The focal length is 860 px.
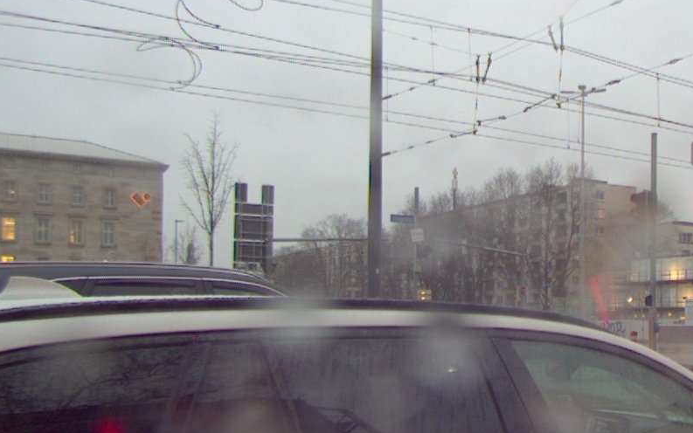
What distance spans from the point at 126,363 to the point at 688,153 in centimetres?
1422

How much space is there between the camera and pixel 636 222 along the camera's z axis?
1491cm

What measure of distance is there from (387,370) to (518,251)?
51.4 metres

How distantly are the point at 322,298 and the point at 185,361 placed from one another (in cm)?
38

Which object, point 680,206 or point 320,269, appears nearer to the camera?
point 320,269

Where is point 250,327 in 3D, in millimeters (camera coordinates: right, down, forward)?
(-228, 259, 2110)

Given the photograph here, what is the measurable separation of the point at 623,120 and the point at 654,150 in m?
0.78

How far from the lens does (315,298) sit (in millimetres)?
2299

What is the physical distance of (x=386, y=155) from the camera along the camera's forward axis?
77.6 feet

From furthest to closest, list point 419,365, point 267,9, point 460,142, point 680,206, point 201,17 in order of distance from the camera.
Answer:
point 460,142
point 680,206
point 419,365
point 201,17
point 267,9

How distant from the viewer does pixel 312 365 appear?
215 centimetres

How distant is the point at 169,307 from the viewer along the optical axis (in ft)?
6.98

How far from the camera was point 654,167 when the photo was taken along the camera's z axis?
582 inches

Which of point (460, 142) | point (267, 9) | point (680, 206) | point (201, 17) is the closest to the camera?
point (267, 9)

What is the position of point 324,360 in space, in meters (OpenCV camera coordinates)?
(-0.05, 0.36, 2.22)

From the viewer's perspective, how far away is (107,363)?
6.64ft

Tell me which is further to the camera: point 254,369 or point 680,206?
point 680,206

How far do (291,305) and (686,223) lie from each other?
13598 mm

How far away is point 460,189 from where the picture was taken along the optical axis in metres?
23.5

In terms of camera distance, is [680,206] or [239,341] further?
[680,206]

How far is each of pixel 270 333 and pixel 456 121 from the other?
70.7 ft

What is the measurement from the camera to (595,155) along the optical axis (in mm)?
15018

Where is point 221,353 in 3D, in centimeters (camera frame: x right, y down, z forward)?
(-31, 33, 216)
